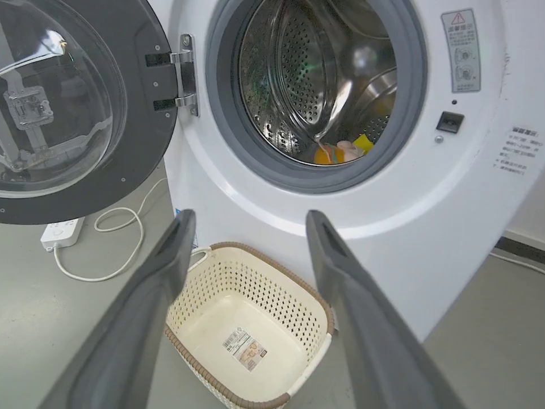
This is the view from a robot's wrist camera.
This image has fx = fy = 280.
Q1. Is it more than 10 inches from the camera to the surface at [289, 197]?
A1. yes

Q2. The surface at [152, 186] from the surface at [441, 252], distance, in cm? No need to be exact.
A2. 97

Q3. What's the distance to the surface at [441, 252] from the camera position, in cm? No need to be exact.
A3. 39

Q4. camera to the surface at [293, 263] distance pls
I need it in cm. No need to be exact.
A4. 56

